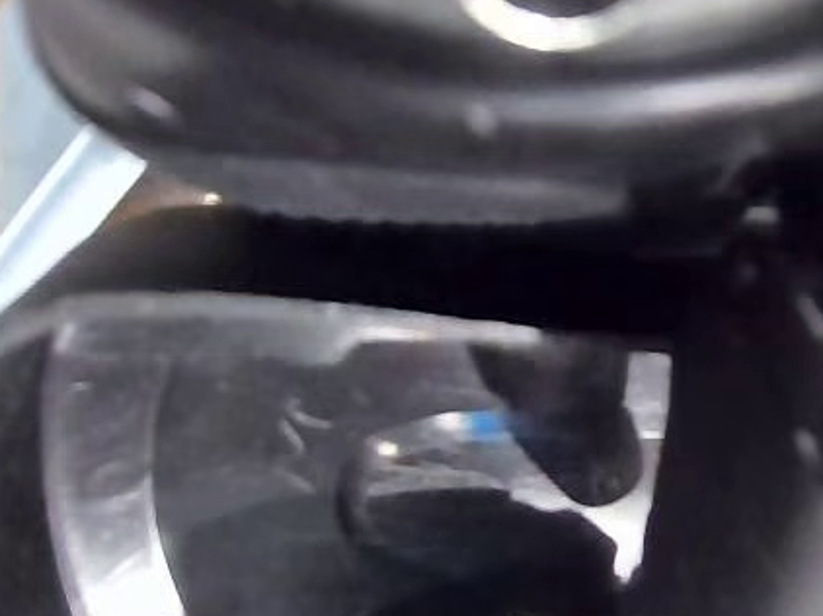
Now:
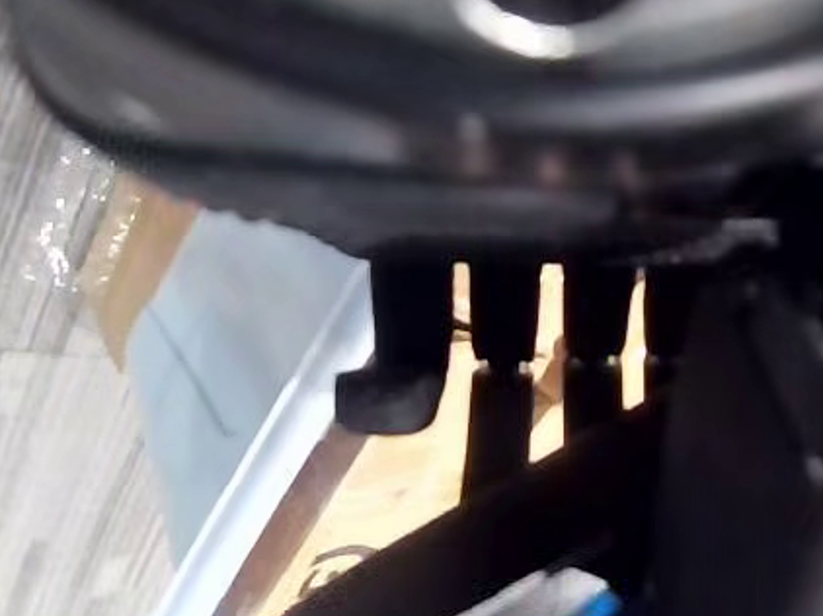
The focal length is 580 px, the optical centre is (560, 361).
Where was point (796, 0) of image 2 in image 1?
moved
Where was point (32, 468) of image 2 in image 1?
out of view
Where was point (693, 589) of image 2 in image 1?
on the gripper
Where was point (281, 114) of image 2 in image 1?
moved
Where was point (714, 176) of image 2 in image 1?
on the gripper
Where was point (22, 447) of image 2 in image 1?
out of view
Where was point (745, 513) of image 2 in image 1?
on the gripper
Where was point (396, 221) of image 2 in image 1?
on the gripper
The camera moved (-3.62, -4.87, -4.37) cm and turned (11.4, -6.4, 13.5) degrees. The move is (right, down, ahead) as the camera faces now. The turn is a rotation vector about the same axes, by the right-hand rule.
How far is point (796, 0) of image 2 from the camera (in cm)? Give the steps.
Match in image 1: it moved, so can't triangulate
Estimated depth: about 4.0 cm
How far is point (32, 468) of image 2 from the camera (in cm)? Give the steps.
Match in image 1: out of view, so can't triangulate
Estimated depth: about 83.6 cm
